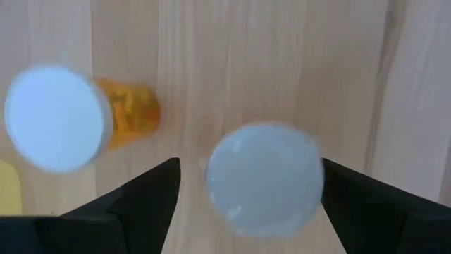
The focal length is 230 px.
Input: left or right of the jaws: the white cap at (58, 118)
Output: Left.
